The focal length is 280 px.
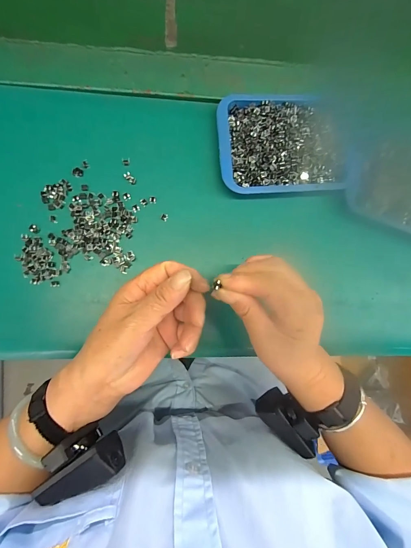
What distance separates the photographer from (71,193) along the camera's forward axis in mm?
308

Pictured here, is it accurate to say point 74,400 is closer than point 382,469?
Yes

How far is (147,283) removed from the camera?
0.233 metres

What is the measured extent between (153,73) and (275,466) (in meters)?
0.433

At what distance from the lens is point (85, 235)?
30.0 centimetres

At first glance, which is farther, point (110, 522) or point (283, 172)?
point (283, 172)

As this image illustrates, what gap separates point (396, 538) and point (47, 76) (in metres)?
0.544

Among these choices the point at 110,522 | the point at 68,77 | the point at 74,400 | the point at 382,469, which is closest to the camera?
the point at 110,522

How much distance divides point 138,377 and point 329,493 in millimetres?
188

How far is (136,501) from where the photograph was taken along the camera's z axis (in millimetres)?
193

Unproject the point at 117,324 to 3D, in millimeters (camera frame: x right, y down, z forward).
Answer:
(-67, 39, 211)

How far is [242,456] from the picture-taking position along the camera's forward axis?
25.3 centimetres

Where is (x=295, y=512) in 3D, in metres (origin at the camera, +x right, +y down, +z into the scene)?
(0.067, 0.178, 0.207)

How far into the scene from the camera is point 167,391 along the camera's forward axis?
1.265ft

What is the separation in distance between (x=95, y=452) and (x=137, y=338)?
8.9 cm

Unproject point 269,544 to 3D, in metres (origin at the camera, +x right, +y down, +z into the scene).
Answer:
(0.042, 0.176, 0.180)

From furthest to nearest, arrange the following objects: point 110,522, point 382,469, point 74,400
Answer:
point 382,469, point 74,400, point 110,522

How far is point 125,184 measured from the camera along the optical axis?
1.029 ft

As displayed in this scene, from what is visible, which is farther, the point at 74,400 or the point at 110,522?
the point at 74,400

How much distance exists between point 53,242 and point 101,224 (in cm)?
5.5

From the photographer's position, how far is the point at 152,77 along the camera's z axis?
1.074 feet

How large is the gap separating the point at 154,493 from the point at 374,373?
1.074 m

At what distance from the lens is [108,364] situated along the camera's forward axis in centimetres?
21.0
